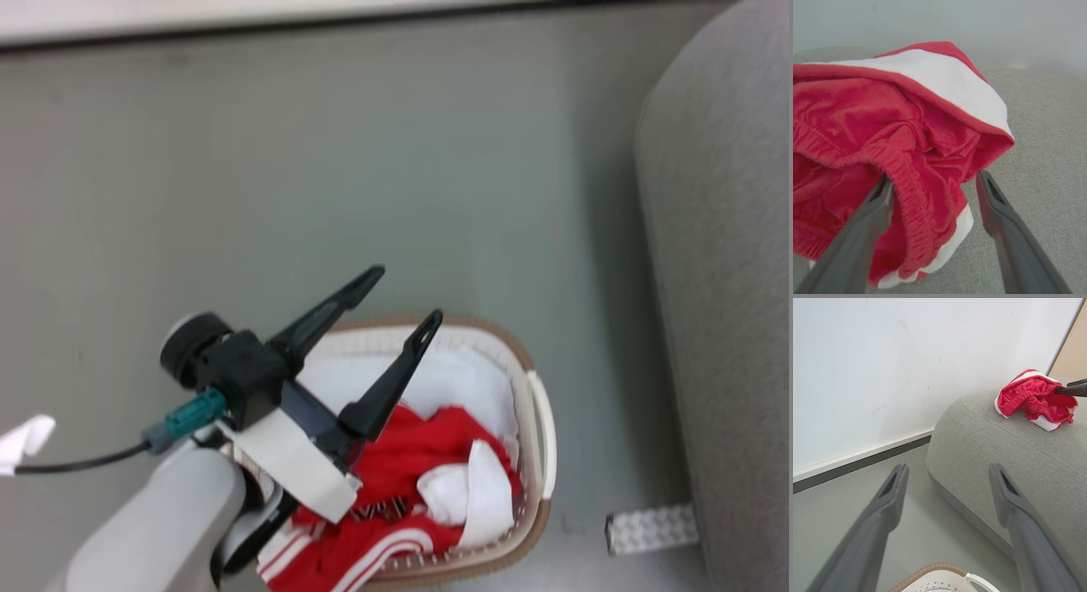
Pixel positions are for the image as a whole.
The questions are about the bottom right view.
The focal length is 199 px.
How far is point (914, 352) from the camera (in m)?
0.57
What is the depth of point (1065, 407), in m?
0.41
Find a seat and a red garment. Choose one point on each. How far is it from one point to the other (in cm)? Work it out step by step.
Seat: pixel (1049, 481), depth ≈ 36.3 cm
Red garment: pixel (1029, 400), depth ≈ 39.3 cm
Gap in the image plane ≈ 15.9 cm
Depth gap = 39.3 - 36.3 = 3.0 cm
Total distance = √(gap in the image plane² + depth gap²) = √(15.9² + 3.0²) = 16.2 cm
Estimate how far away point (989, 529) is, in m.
0.49
